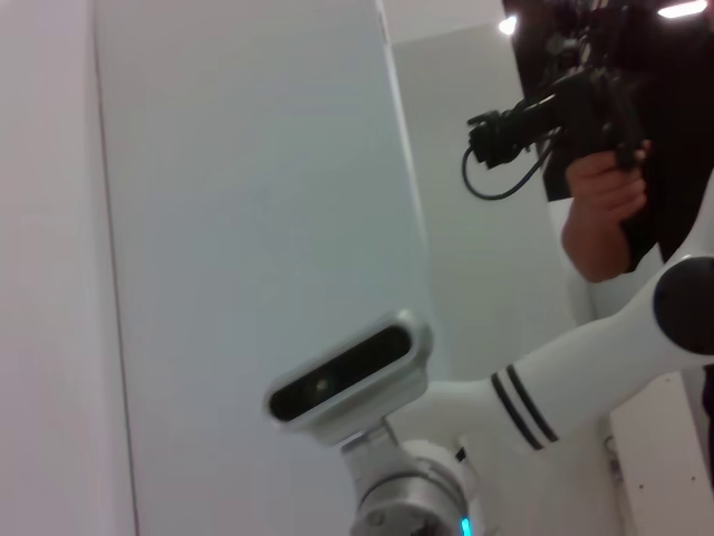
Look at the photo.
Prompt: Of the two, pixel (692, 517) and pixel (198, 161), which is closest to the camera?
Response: Pixel (198, 161).

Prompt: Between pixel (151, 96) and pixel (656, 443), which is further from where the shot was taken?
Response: Pixel (656, 443).

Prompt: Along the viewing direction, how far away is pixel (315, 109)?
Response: 0.878 m.

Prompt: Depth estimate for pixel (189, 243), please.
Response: 0.855 m.

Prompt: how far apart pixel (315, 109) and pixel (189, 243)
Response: 0.236 m.

